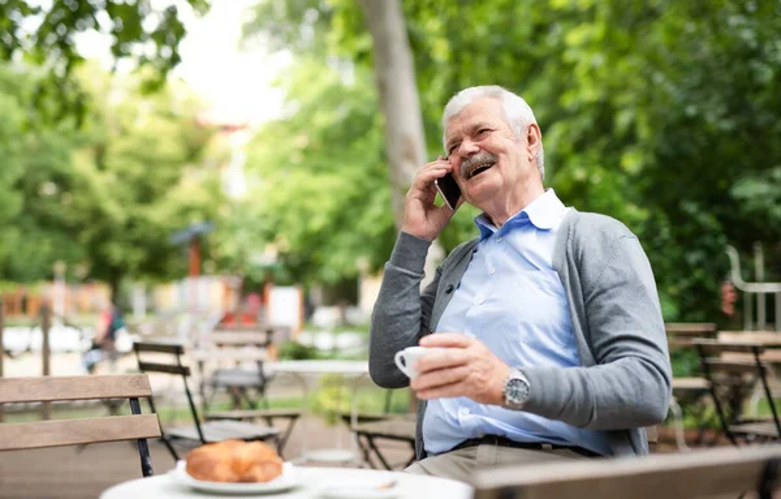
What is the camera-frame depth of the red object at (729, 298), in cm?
1090.6
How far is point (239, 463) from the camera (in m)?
1.938
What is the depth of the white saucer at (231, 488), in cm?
190.8
